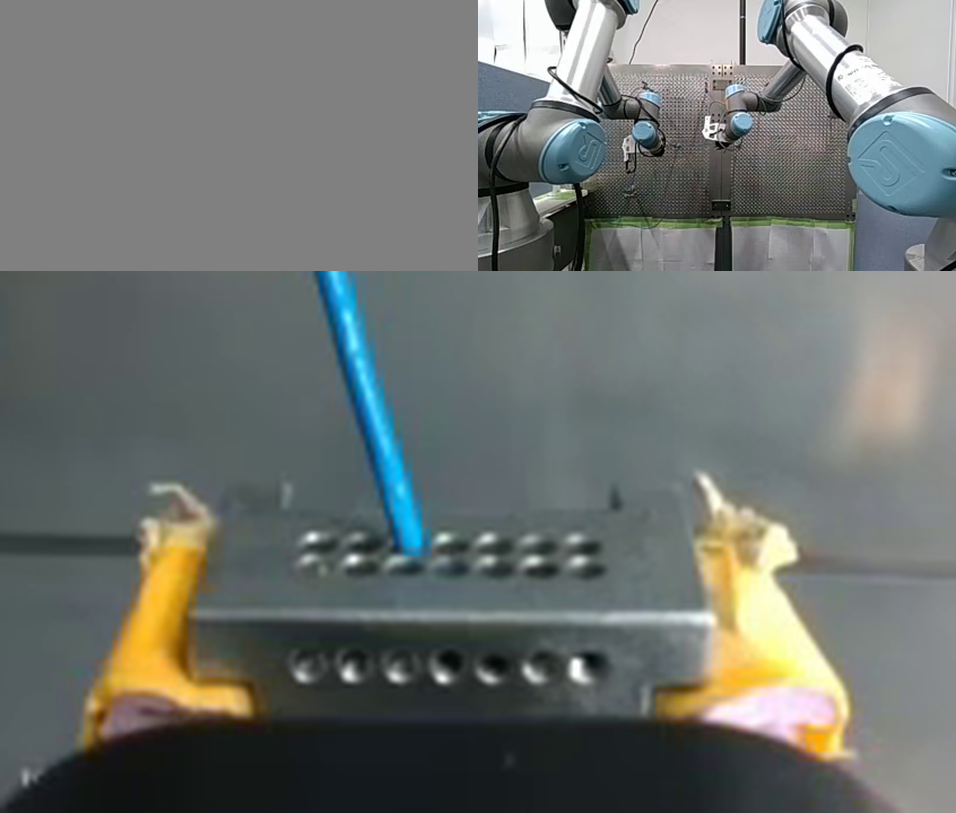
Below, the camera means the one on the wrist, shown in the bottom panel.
From where the camera stands, is the small grey connector at column 442, row 600 or the point at column 115, row 273 closer?
Answer:
The small grey connector at column 442, row 600
From where the camera stands, is the point at column 640, row 581 or the point at column 30, row 740 closer?
Answer:
The point at column 640, row 581
From where the camera stands, is the point at column 564, row 680 or the point at column 906, row 534 closer?
Answer:
The point at column 564, row 680
From where the camera stands, is the point at column 480, row 782 or the point at column 480, row 417 closer?
Answer:
The point at column 480, row 782
how far the point at column 30, row 740 from the small grey connector at column 442, row 600
Give it in cm. No need to be exact.
Answer:
About 21 centimetres
